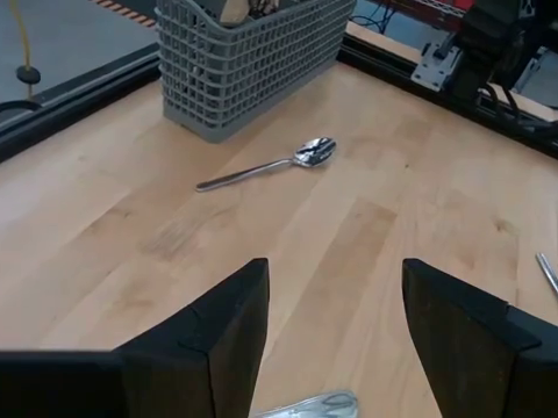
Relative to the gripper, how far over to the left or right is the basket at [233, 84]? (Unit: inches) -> 3.3 inches to the left to line up with the basket at [233, 84].
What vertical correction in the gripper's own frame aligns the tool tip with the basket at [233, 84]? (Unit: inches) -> The TCP, moving up or down in the gripper's frame to center on the basket at [233, 84], needs to go 1.9 inches up.
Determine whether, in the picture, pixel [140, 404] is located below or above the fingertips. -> In the picture, pixel [140, 404] is below the fingertips.
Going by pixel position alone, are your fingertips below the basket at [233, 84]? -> Yes.
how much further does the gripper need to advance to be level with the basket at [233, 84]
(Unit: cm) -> It's 31.4 centimeters.
